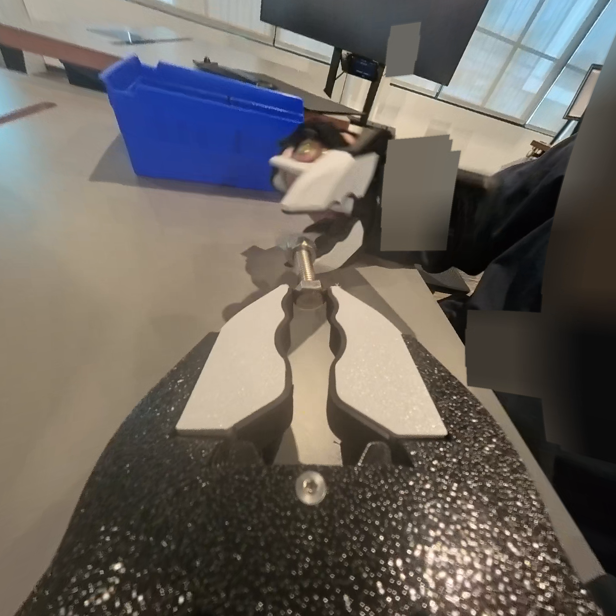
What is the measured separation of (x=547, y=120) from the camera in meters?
3.651

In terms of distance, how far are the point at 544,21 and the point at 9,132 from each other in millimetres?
5104

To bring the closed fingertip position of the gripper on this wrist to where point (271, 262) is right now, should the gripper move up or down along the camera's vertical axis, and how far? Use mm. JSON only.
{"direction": "up", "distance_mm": 42}

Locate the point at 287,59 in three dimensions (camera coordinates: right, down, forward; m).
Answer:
(-0.243, -2.912, 3.033)

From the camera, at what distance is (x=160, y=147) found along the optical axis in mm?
334

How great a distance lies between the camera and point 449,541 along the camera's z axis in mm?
43

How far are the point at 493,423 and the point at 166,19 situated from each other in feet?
14.327

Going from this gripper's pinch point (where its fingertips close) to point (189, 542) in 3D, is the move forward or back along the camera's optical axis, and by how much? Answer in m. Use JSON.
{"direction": "back", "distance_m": 0.101}

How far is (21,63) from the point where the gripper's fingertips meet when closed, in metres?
1.387

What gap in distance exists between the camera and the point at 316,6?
1.906 m

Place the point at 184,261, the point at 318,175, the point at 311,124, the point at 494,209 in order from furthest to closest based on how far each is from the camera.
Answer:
the point at 494,209, the point at 184,261, the point at 311,124, the point at 318,175

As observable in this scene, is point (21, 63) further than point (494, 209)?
Yes

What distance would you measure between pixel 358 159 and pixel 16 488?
0.252m

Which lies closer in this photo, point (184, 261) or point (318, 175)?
point (318, 175)

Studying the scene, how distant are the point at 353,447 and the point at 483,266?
15.61 inches

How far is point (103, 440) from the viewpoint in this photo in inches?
5.69

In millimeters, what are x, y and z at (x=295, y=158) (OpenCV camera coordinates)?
(-9, -101, 174)

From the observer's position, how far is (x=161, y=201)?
32.7 centimetres

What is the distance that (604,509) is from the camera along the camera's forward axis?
0.184 meters

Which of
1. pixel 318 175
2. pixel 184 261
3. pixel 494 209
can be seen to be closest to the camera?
pixel 318 175

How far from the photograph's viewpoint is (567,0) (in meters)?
2.867

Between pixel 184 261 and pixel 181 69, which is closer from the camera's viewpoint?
pixel 184 261

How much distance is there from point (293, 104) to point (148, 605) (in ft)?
2.001

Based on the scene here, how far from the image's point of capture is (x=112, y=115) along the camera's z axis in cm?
49.4

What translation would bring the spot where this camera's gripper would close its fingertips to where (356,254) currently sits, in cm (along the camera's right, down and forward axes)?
(6.5, -6.3, 20.4)

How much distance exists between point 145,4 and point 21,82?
3.618 meters

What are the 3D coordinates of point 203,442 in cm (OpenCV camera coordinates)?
(-2.5, 3.2, 6.1)
